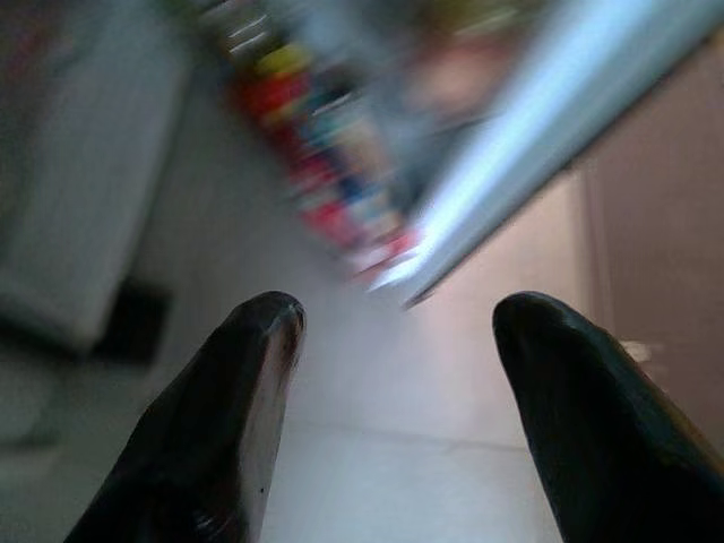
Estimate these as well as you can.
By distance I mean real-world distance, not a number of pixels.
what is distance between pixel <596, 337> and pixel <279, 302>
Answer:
Looks like 60 mm.
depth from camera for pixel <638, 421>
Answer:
Depth: 61 mm.
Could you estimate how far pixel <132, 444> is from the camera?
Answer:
Roughly 61 mm.
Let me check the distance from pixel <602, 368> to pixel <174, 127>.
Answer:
Around 952 mm.
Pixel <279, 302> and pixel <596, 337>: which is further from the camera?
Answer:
Pixel <279, 302> is further.
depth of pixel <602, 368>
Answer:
Depth: 68 mm.
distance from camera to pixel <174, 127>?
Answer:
The camera is 883 mm from pixel <174, 127>.
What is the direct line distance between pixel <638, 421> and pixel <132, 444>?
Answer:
68 mm or so.
